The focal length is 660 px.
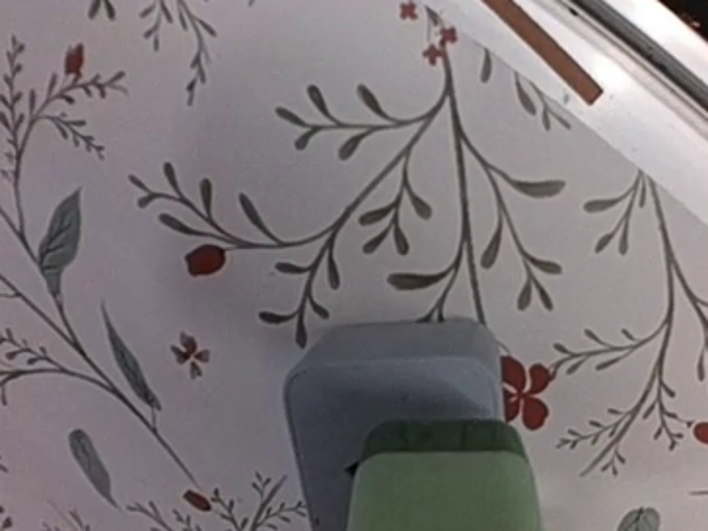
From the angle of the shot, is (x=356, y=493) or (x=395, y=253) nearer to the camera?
(x=356, y=493)

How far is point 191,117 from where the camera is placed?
15.0 cm

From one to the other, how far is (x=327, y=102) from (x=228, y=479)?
0.10m

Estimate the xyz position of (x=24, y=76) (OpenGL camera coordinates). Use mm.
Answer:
(-89, 49, -158)

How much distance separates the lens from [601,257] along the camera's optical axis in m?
0.14

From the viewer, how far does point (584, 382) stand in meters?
0.14

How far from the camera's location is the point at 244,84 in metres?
0.14

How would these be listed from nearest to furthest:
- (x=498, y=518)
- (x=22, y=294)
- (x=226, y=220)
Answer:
(x=498, y=518)
(x=226, y=220)
(x=22, y=294)

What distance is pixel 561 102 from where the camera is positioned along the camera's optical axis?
5.72 inches

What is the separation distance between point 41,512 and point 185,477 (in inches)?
2.53

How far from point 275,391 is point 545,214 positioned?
7.8 cm

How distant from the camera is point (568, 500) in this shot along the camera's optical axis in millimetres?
152

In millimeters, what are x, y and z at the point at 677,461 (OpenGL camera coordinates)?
(78, -49, -144)

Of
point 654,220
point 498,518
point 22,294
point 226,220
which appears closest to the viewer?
point 498,518

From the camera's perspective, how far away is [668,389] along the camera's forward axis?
5.52 inches

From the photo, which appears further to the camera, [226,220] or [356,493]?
[226,220]

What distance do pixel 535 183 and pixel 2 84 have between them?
0.14m

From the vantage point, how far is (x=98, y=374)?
174 millimetres

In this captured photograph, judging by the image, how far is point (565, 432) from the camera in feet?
0.49

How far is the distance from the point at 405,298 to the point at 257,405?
48 mm

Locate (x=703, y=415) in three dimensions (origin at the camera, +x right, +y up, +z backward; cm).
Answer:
(8.2, -3.7, -14.0)
